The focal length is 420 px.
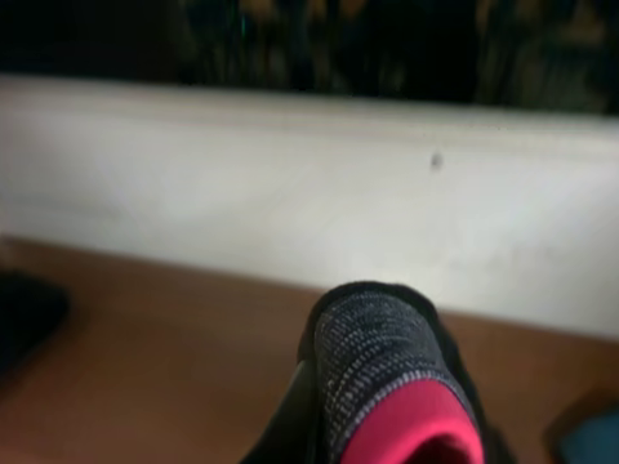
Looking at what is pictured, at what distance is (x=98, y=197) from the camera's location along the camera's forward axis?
2.963 ft

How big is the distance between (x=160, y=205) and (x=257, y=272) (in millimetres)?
239

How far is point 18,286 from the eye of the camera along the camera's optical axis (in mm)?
833

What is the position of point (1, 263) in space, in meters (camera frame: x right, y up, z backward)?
(-0.695, -0.071, -0.994)

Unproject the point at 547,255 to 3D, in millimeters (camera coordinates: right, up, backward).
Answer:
(398, -40, -670)

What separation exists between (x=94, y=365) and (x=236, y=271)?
0.31 m

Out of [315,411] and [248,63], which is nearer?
[315,411]

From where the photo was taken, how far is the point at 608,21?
19.04 inches

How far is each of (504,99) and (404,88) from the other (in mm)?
144

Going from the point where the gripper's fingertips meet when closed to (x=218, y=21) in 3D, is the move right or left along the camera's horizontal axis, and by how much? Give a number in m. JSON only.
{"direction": "left", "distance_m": 0.141}

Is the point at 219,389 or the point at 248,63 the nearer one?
the point at 248,63

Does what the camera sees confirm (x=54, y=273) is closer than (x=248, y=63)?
No

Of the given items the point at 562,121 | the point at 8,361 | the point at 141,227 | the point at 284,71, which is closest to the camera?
the point at 562,121

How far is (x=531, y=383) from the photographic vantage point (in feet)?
2.25

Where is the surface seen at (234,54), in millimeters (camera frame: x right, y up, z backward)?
(-115, 274, -654)

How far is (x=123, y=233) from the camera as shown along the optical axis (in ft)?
3.15

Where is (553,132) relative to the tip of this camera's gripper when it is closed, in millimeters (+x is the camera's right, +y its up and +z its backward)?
(327, 171, -450)

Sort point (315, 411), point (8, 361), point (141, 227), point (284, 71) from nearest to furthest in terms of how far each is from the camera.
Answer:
1. point (315, 411)
2. point (284, 71)
3. point (8, 361)
4. point (141, 227)

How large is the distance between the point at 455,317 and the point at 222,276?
494mm

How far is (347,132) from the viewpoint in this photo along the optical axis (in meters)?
0.64

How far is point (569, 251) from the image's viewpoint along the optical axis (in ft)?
2.14

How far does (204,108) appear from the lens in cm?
68.7

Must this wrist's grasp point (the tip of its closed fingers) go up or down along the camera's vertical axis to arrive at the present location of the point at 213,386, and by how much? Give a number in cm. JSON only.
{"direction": "down", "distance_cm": 22.8}

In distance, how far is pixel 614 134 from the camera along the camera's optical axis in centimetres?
52.5

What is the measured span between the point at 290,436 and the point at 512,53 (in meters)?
0.61

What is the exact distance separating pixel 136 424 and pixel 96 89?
0.56 m

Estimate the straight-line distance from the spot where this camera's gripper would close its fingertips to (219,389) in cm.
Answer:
68.7
